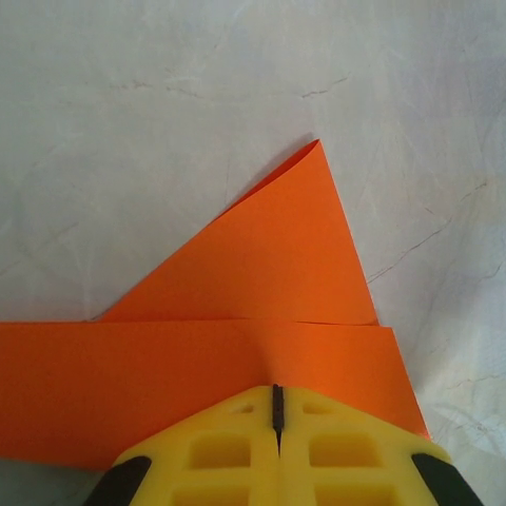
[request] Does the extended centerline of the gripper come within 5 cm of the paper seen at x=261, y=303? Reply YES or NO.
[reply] YES
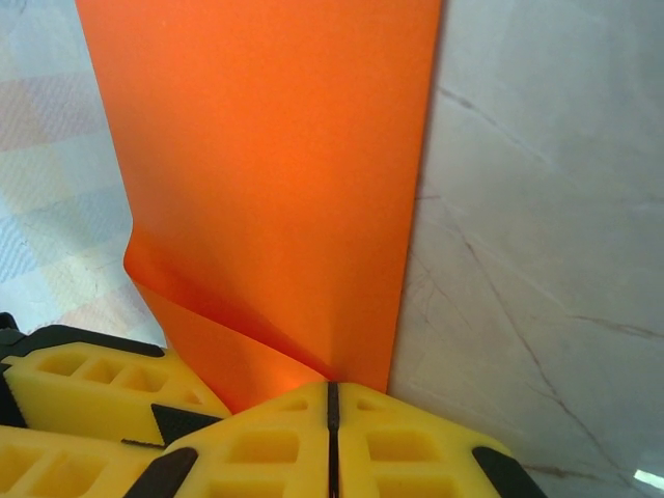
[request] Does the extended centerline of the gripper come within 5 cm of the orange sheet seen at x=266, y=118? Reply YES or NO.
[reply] NO
